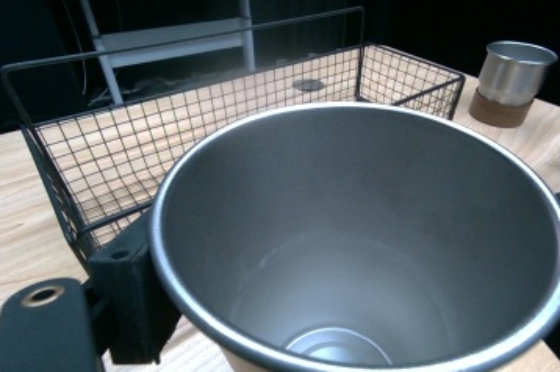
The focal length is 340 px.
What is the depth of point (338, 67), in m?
0.577
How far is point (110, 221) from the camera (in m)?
0.174
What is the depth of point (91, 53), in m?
0.251
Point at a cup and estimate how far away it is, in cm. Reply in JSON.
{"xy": [516, 77], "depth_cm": 38.7}
